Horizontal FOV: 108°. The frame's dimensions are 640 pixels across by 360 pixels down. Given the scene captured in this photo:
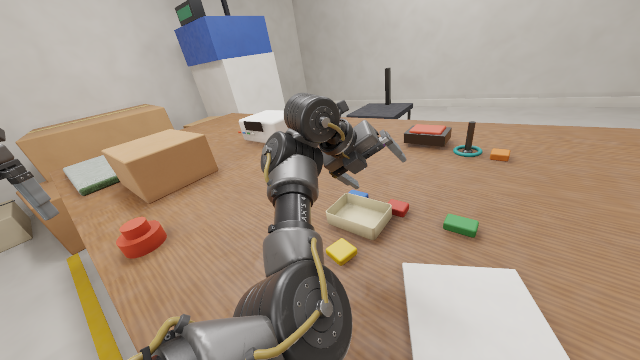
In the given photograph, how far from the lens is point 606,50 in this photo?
3.003m

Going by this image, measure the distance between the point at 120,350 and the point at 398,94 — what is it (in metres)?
5.251

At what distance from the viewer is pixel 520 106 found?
3722 mm

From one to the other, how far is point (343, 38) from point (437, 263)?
18.158ft

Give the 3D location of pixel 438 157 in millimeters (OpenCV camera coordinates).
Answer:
(498, -95, 980)

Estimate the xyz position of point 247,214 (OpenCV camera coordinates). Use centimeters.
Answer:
(-25.6, 12.2, 82.4)

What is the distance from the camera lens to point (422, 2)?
3918 millimetres

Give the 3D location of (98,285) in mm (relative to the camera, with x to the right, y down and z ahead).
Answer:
(-1622, 772, 1709)

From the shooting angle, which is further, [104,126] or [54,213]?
[104,126]

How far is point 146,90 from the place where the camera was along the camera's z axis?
3589 millimetres

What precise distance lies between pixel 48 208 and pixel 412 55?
512.3cm

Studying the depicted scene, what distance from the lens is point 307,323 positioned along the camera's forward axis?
0.200 metres

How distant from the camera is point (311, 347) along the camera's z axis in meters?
0.199

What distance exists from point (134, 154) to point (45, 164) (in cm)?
227.7

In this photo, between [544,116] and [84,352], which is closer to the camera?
[84,352]

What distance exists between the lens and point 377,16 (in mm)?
4426

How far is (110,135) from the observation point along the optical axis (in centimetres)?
253.9

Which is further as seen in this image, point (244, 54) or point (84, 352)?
point (244, 54)

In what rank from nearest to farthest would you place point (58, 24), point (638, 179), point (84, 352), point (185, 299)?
1. point (185, 299)
2. point (638, 179)
3. point (84, 352)
4. point (58, 24)

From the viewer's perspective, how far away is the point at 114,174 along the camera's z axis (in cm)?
128.1

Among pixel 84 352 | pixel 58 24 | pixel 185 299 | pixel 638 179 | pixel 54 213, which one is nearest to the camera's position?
pixel 54 213

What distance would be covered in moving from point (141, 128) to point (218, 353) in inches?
130.66

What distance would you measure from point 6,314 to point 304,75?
6051 millimetres
